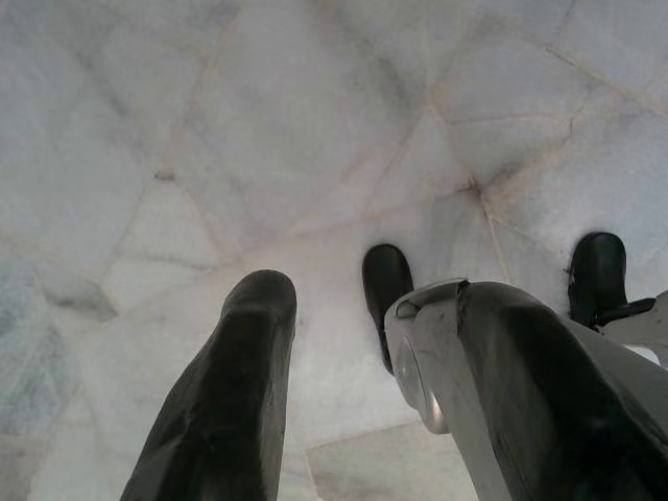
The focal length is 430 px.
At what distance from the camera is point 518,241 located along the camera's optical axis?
0.624 m

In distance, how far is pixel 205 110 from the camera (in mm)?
644

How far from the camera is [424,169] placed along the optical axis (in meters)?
0.626

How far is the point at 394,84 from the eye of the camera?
2.035 ft

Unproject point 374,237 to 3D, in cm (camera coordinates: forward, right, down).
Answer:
(63.8, 5.7, -1.7)

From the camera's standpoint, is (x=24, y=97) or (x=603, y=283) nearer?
(x=603, y=283)

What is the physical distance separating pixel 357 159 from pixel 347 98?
91 mm

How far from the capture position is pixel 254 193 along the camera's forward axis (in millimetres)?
647

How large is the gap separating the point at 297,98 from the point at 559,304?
499 mm

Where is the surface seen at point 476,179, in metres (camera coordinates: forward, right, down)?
(0.622, 0.207, -0.103)

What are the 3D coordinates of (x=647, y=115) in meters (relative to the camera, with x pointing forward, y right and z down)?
(0.601, 0.449, -0.191)

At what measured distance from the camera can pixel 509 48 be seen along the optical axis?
1.989 ft

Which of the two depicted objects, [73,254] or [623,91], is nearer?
[623,91]

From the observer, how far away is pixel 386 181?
63.1 centimetres

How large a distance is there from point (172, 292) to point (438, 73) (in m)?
0.527

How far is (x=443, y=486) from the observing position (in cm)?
65.7

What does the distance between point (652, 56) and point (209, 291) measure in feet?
2.421

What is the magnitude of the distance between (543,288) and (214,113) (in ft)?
1.848

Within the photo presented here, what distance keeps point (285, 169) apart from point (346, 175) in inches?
3.64

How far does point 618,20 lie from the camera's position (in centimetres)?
59.5

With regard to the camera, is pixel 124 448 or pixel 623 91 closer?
pixel 623 91
